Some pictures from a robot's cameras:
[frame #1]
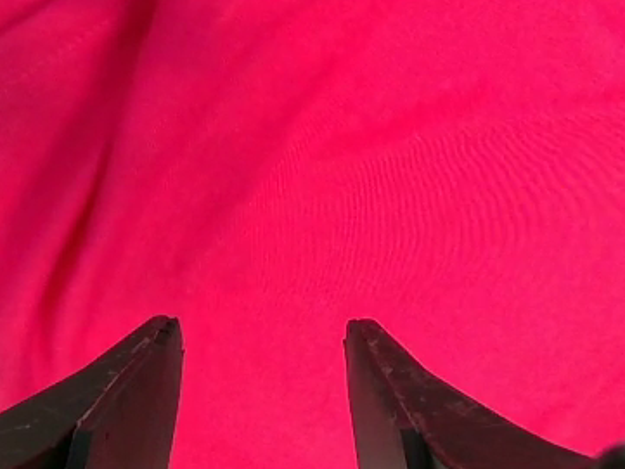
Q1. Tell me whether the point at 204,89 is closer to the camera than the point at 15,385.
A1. Yes.

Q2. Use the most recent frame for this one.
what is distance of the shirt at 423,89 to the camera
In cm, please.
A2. 24.2

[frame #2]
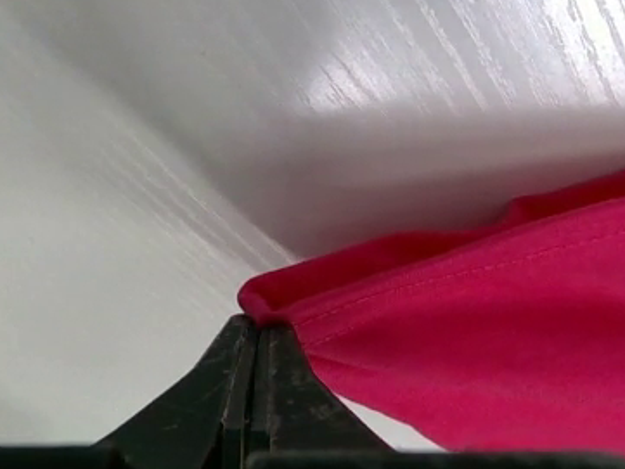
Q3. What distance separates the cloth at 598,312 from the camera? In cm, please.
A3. 17.4

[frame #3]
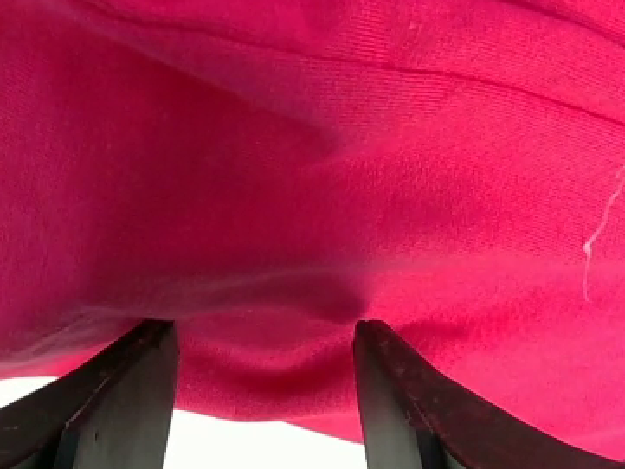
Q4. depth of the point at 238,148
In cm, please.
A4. 11.5

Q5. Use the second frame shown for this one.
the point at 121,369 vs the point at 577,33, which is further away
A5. point at 121,369

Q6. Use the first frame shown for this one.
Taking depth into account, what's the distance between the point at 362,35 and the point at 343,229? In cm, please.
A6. 7.3

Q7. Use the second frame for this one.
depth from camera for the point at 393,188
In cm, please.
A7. 16.0

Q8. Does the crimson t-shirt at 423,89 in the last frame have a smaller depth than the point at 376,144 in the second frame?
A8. Yes.

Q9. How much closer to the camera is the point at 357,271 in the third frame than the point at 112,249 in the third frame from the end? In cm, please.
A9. 9.5

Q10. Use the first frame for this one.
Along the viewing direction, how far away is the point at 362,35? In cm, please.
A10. 22.3

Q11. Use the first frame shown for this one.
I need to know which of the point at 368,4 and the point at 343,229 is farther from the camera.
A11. point at 343,229

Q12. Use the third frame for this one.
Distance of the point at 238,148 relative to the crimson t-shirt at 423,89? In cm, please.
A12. 3.2

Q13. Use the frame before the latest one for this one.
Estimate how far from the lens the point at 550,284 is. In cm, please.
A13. 16.6

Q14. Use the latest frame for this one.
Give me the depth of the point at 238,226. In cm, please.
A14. 12.0

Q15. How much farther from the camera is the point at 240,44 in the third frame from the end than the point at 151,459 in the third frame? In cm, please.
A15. 8.1

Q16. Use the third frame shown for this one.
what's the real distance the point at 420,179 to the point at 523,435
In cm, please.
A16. 5.1

